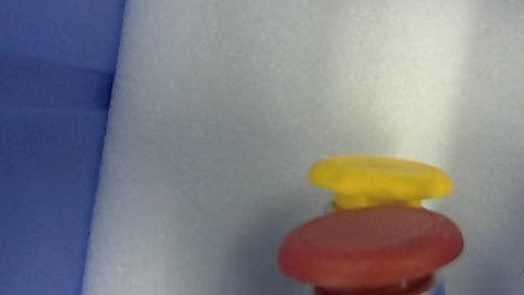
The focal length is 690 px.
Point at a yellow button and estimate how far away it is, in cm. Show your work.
Position in the image: (364, 183)
Endpoints: (311, 183), (450, 183)
Apparent size = 450 − 311 = 139 px
Actual size ≈ 3.6 cm
Depth = focal length × actual size ÷ apparent size = 690 × 3.6 ÷ 139 = 17.9 cm
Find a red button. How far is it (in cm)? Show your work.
Position in the image: (361, 254)
Endpoints: (280, 263), (463, 246)
Apparent size = √((463 − 280)² + (263 − 246)²) = 184 px
Actual size ≈ 4.1 cm
Depth = focal length × actual size ÷ apparent size = 690 × 4.1 ÷ 184 = 15.4 cm
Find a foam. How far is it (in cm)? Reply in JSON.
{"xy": [279, 51], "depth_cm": 20.9}
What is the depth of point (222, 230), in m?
0.210
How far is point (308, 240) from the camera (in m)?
0.152
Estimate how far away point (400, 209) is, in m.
0.167
